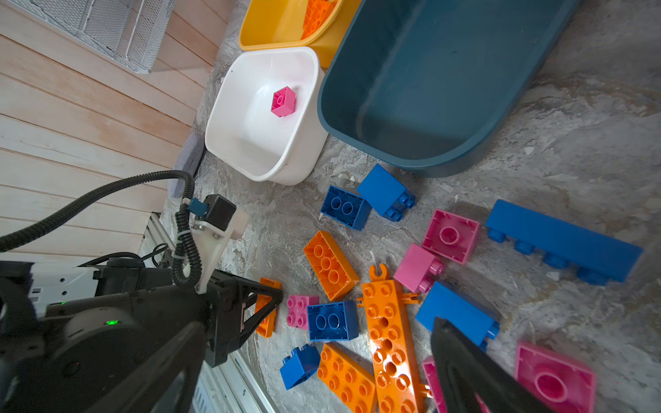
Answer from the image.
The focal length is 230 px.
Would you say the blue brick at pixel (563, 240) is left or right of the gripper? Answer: right
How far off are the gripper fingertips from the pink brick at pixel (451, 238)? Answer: approximately 5.7 in
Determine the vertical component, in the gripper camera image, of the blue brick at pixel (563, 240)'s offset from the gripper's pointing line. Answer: 0.4 in up
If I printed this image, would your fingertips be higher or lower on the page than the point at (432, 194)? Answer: lower
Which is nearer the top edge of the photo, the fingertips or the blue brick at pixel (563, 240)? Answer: the blue brick at pixel (563, 240)
